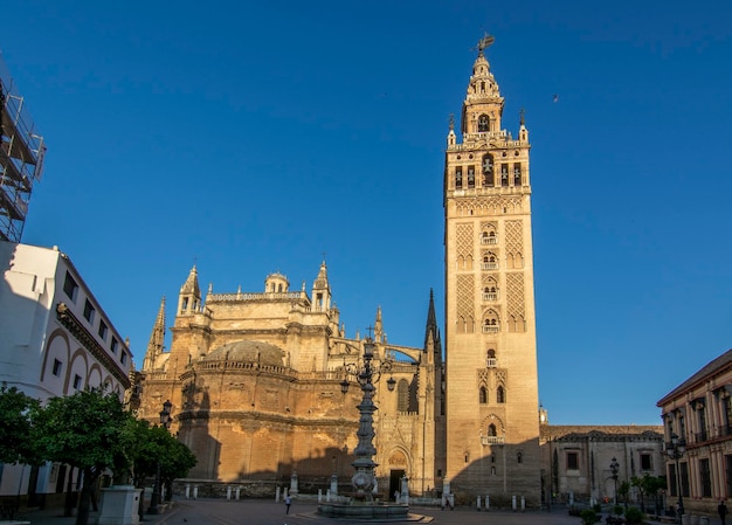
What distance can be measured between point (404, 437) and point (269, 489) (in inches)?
442

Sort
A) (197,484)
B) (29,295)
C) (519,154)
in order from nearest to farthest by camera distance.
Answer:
(29,295) < (197,484) < (519,154)

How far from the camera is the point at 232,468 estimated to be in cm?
4569

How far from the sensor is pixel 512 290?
48438 mm

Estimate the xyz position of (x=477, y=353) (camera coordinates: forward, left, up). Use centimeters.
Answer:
(4722, -847, -692)

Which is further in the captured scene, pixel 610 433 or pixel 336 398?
pixel 610 433

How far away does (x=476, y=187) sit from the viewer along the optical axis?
5209 cm

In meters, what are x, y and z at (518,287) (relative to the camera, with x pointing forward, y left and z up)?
(48.41, -11.86, -1.91)

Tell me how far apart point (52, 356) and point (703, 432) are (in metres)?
31.3

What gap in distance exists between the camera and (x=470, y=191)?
52094mm

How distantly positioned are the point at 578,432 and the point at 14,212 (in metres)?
54.3

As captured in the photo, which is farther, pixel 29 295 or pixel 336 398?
pixel 336 398

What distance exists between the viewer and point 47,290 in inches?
926

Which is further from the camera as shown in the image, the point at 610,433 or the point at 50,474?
the point at 610,433

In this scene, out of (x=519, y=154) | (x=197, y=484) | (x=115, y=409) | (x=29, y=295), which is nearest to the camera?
(x=115, y=409)

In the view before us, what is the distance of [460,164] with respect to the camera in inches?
2121

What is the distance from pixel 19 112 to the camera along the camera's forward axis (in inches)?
986

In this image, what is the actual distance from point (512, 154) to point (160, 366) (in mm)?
37813

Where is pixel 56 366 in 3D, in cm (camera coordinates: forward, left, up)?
(2528, 1256, -423)

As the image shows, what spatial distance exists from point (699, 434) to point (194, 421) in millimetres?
34227

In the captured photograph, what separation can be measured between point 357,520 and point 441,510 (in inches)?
711

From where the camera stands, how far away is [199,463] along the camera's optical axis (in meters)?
45.7

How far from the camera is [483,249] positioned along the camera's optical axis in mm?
50094
